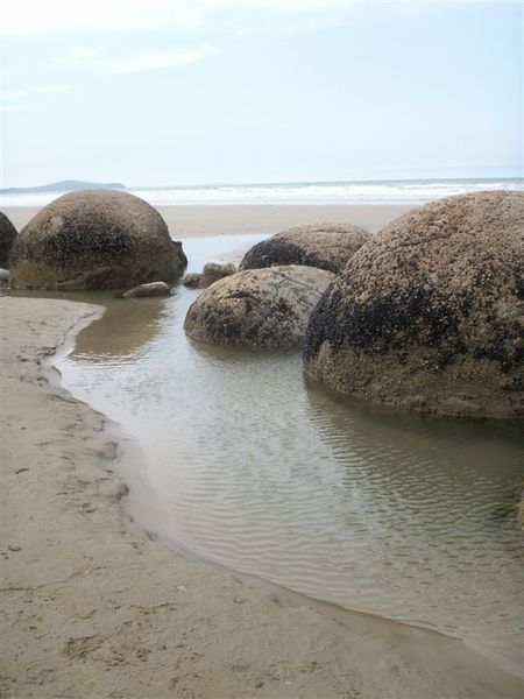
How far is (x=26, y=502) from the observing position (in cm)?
407

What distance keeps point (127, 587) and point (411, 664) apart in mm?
1168

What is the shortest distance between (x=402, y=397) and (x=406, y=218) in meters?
1.57

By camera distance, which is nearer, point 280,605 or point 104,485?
point 280,605

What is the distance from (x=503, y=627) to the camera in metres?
3.13

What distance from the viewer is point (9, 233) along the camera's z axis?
1694cm

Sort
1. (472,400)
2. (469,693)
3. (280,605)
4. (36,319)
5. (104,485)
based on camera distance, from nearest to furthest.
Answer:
(469,693) → (280,605) → (104,485) → (472,400) → (36,319)

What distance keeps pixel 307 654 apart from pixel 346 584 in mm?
684

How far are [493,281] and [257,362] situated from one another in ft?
8.74

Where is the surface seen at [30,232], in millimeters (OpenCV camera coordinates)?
(-4020, -2035, 13992)

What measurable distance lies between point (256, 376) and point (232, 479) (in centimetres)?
261

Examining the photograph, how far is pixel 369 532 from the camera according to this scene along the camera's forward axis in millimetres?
3949

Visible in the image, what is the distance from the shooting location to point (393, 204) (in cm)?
3812

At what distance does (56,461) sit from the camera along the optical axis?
15.2 feet

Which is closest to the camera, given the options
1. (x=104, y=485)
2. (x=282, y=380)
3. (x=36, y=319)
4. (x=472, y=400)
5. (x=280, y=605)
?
(x=280, y=605)

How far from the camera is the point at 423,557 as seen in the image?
3686mm

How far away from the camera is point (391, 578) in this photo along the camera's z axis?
3516 mm

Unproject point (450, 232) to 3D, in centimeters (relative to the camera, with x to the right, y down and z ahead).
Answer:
(145, -90, 619)

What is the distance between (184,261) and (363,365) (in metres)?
9.52

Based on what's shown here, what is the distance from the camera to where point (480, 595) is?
3.36 m

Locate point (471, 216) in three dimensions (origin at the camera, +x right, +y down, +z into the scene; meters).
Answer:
(1.62, -1.03, 6.22)

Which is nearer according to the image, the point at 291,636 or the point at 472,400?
the point at 291,636

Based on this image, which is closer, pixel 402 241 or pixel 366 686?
pixel 366 686
